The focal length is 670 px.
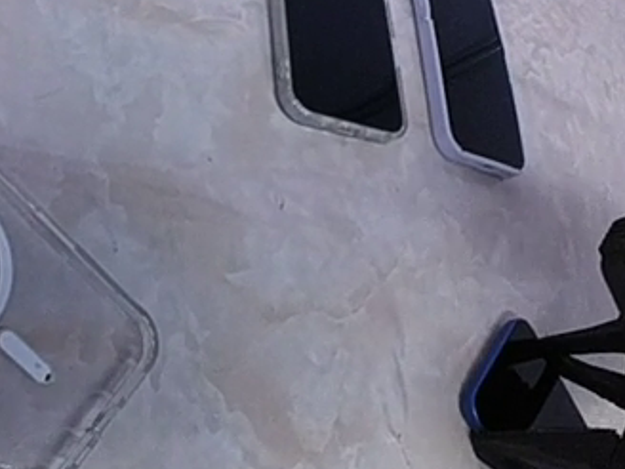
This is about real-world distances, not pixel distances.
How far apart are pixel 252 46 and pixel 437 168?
0.400 feet

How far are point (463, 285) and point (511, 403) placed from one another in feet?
0.219

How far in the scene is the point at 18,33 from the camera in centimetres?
22.5

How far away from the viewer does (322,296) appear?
28.3 centimetres

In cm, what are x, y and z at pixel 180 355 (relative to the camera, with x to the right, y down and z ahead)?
(-4.7, 4.3, 23.4)

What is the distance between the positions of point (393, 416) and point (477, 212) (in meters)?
0.134

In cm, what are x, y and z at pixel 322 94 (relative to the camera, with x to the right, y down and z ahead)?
(0.5, -6.4, 30.2)

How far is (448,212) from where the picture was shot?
353mm

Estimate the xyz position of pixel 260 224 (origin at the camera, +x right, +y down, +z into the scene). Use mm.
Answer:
(-21, -4, 272)

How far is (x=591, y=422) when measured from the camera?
0.392m

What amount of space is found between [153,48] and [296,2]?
82 millimetres

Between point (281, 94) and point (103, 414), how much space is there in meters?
0.158

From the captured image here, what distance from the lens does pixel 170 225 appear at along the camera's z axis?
24.6cm

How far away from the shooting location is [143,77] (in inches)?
10.05

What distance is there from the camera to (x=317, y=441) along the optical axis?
0.262 meters

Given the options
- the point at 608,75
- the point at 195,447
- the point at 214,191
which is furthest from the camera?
the point at 608,75

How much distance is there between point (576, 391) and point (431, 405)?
131 mm

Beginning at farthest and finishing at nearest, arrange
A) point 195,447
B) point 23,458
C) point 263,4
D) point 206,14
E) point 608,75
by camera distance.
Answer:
point 608,75 → point 263,4 → point 206,14 → point 195,447 → point 23,458

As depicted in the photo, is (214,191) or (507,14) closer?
(214,191)

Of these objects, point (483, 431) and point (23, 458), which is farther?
point (483, 431)

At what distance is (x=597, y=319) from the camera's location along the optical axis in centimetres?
43.0

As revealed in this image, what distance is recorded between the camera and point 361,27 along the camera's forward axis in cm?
33.3

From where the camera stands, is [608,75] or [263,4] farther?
[608,75]
